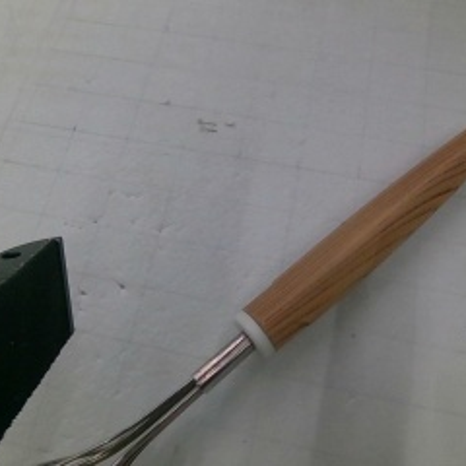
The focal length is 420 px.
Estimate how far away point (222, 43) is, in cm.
19.5
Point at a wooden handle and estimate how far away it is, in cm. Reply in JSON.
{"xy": [307, 288], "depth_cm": 12.8}
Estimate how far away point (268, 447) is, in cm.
13.3
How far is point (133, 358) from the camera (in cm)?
14.4
